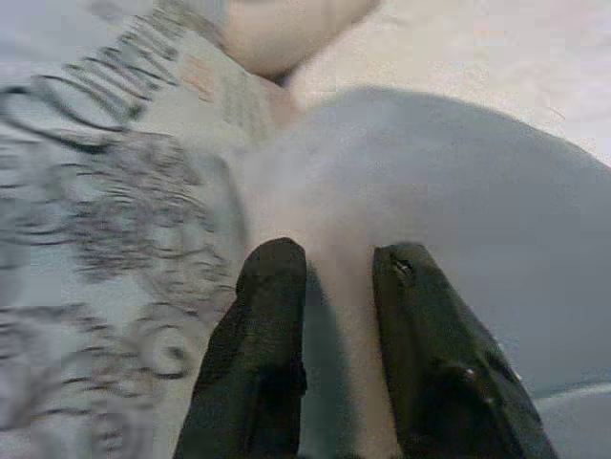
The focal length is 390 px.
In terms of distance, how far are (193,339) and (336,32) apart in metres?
0.904

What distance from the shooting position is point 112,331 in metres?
0.148

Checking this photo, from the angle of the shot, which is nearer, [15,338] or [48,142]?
[15,338]

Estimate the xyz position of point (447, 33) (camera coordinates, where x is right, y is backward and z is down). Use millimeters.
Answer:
(229, -650, -332)

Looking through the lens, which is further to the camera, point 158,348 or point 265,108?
point 265,108

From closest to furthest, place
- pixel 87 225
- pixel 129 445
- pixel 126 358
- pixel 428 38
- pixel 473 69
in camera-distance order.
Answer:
pixel 129 445
pixel 126 358
pixel 87 225
pixel 473 69
pixel 428 38

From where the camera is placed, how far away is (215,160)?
12.69 inches

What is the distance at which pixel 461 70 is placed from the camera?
558 millimetres

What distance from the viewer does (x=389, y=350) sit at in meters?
0.073

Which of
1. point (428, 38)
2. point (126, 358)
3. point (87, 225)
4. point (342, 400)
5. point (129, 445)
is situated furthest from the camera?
point (428, 38)

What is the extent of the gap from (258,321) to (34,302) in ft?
0.370

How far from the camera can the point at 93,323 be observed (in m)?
0.145

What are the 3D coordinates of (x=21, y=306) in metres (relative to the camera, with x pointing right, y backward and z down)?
(-0.098, -0.131, 0.025)

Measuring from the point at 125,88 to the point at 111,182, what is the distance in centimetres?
14.5

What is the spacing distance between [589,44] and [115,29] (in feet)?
1.689

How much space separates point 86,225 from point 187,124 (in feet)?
0.621

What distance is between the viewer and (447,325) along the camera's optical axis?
0.216 feet

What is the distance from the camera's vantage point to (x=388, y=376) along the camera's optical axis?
0.239 feet

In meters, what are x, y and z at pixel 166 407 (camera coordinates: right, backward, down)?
(-0.052, -0.140, 0.063)

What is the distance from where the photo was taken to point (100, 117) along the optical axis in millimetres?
257

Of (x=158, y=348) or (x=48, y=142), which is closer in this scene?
(x=158, y=348)

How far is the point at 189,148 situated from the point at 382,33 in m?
0.662

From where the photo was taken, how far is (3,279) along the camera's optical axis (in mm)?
134
